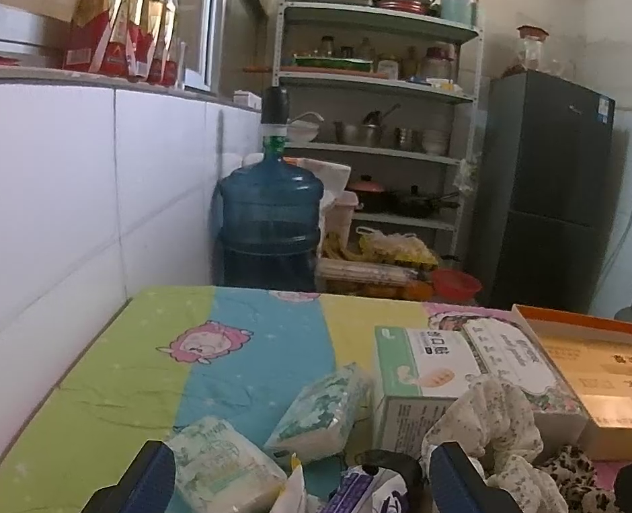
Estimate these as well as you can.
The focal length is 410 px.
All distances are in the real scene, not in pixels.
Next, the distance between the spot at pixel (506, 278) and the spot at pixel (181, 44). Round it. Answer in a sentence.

Measured in 3D, the distance from the spot at pixel (506, 278) to the spot at pixel (181, 44) is 1.88 metres.

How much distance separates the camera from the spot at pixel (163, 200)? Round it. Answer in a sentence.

In camera coordinates, the spot at pixel (163, 200) has a depth of 0.65 metres.

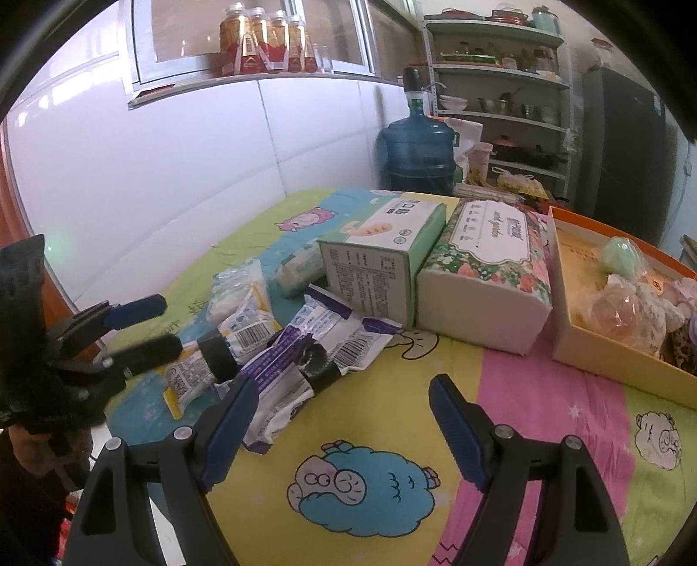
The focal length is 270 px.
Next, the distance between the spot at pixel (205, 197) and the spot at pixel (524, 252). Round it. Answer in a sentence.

Measured in 3D, the distance from the spot at pixel (205, 197) to the spot at pixel (524, 252) is 0.43 metres.

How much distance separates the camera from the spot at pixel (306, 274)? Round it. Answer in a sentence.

In camera coordinates, the spot at pixel (306, 274) has a depth of 0.21 metres.

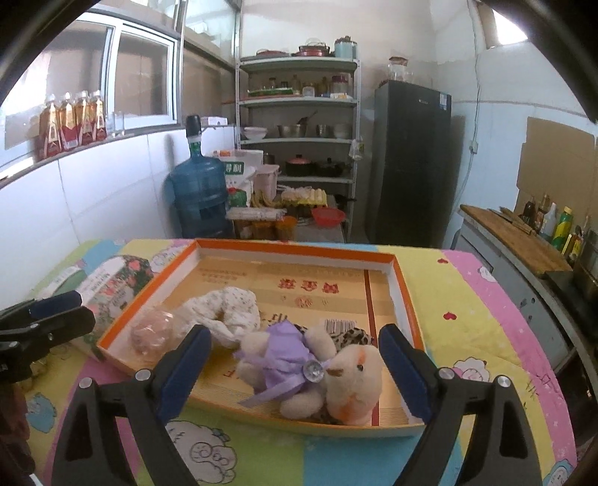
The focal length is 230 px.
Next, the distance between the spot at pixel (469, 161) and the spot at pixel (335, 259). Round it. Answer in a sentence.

Measured in 3D, the distance from the spot at pixel (469, 161) to the spot at pixel (335, 259) is 1.88 metres.

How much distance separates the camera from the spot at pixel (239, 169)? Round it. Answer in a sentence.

In camera coordinates, the spot at pixel (239, 169) has a depth of 1.24 metres.

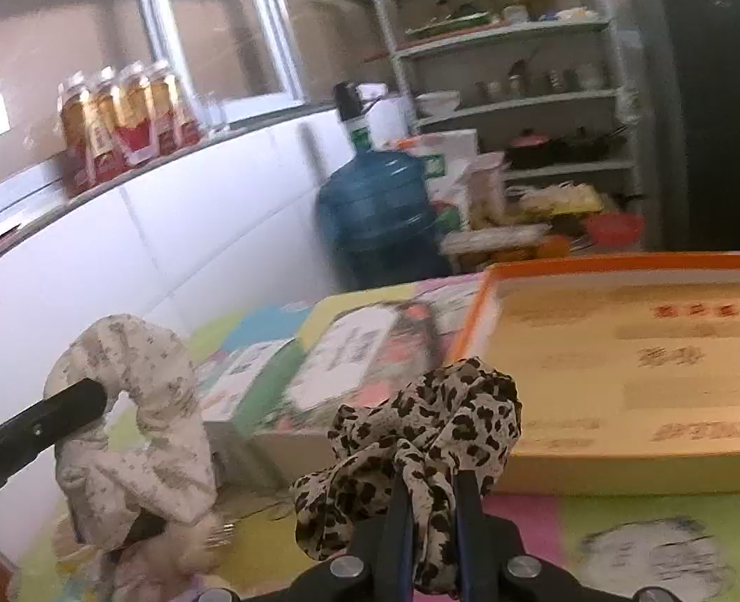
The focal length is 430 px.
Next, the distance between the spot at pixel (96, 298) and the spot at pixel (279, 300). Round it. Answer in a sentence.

Measured in 3D, the distance from the spot at pixel (96, 298) to the spot at pixel (279, 300) is 0.43 metres.

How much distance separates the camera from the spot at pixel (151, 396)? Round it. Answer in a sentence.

In camera coordinates, the spot at pixel (151, 396) has a depth of 0.17 metres.

